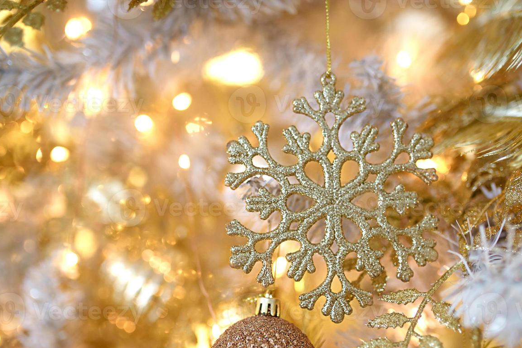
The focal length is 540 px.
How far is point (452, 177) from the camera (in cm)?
31.0
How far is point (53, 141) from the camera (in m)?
0.387
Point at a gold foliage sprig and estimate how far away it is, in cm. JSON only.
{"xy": [402, 347], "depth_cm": 24.2}
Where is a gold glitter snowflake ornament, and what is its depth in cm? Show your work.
Position in the image: (331, 203)
Endpoints: (303, 97), (361, 305)
Span in the image = sqrt((361 - 303)^2 + (305 - 97)^2) = 216 px
Physical span: about 11.1 cm
Distance = focal length * physical span / span in the image = 540 * 11.1 / 216 = 27.8 cm
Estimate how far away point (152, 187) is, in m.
0.372
